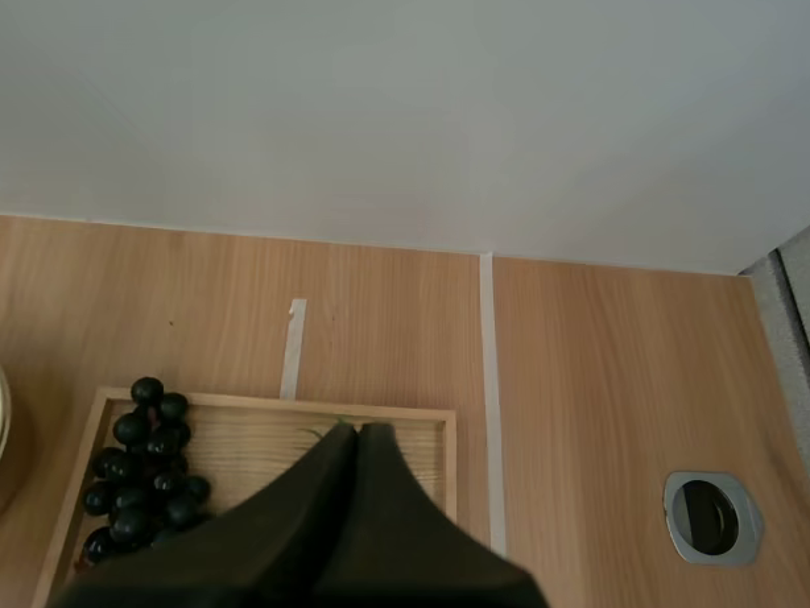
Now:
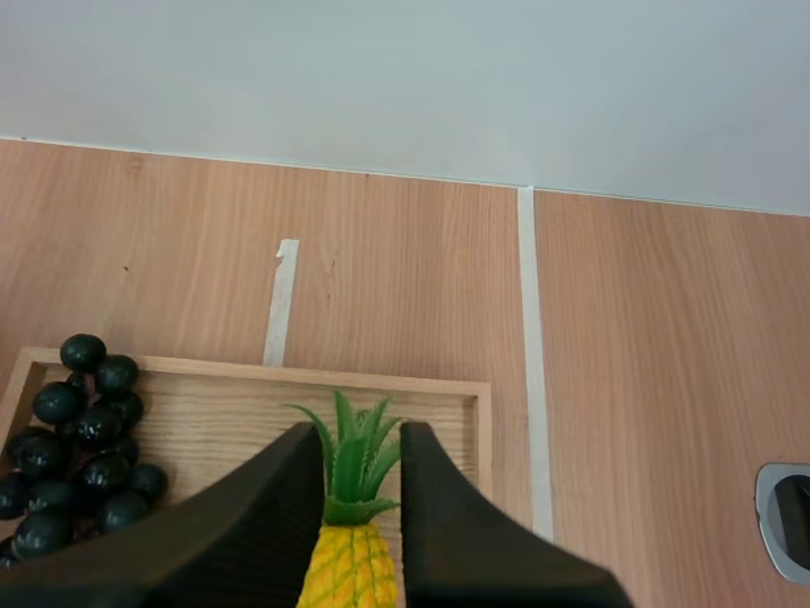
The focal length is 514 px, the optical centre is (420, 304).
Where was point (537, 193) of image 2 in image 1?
[495, 258]
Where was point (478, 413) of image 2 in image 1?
[446, 434]
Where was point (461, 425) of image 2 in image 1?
[433, 444]
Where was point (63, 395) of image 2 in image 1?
[135, 422]
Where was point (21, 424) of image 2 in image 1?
[99, 445]
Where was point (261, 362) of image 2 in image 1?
[278, 396]
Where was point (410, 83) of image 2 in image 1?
[393, 185]
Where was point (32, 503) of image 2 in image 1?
[118, 502]
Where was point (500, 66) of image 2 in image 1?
[458, 175]
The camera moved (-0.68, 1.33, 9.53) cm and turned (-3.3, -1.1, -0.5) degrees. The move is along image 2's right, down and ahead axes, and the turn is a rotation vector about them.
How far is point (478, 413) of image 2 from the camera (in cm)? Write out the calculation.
In image 1: (446, 434)
Lens distortion: small
Corrected for the turn = (446, 434) rotated by (3.3, 1.1, 0.5) degrees = (455, 403)
Shift in x = 455 - 478 = -23 px
Pixels from centre = 455 - 420 = 35 px
Depth = (focal length × move right - pixels from centre × move ahead) / shift = (514 × (-0.68) - 35 × 9.53) / (-23) = (-349.52 - 333.55) / (-23) = -683.07 / (-23) = 29.7 cm
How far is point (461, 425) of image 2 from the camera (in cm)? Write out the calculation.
In image 1: (433, 444)
Lens distortion: small
Corrected for the turn = (433, 444) rotated by (3.3, 1.1, 0.5) degrees = (442, 413)
Shift in x = 442 - 461 = -19 px
Pixels from centre = 442 - 420 = 22 px
Depth = (focal length × move right - pixels from centre × move ahead) / shift = (514 × (-0.68) - 22 × 9.53) / (-19) = (-349.52 - 209.66) / (-19) = -559.18 / (-19) = 29.4 cm
